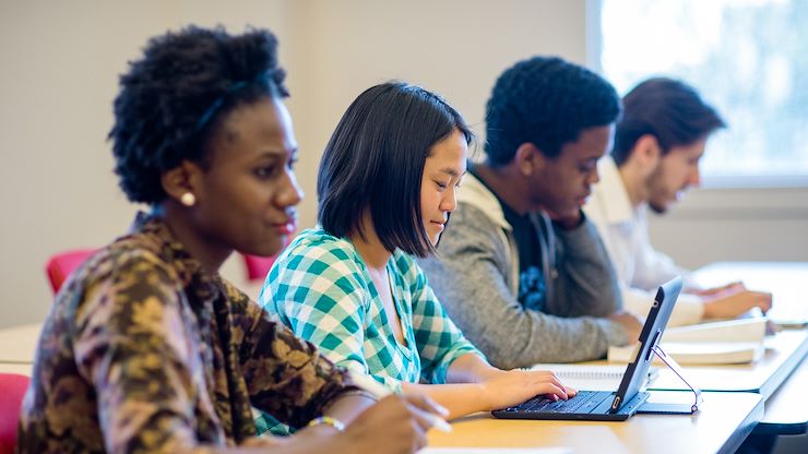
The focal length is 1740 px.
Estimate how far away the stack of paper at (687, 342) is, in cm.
250.1
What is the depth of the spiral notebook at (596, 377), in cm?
228.2
